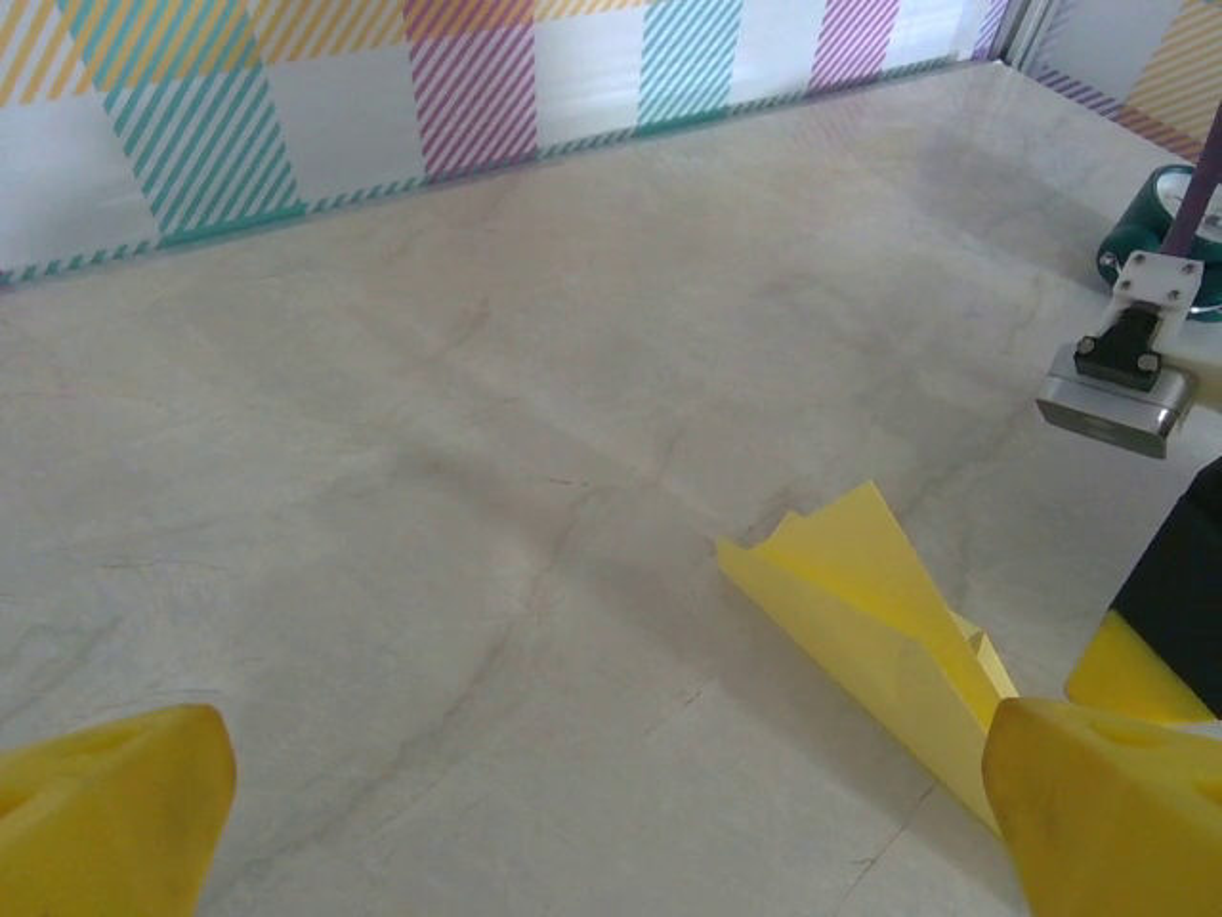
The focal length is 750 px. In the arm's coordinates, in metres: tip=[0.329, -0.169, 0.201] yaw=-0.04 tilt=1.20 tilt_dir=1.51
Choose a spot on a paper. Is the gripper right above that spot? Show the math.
Paper: pixel (837, 574)
Going straight down, the gripper lands: below the picture
Offset right in the picture ≈ 0.099 m
Offset up in the picture ≈ 0.125 m
Picture right, in the arm's axes = (cos(yaw), sin(yaw)) = (cos(-0.04), sin(-0.04)) = (0.999, -0.040)
Picture up, in the arm's axes = (-sin(yaw), cos(yaw)) = (0.040, 0.999)
Move = offset right × picture right + offset up × picture up = 0.099 × (0.999, -0.040) + 0.125 × (0.040, 0.999) = (0.104, 0.121) m
New position = tip + move = (0.329, -0.169) + (0.104, 0.121) = (0.433, -0.048) m
Length of the move = √(0.104² + 0.121²) = 0.160 m
Lined up (within 0.02 m)? 0.160 ≥ 0.02, so no
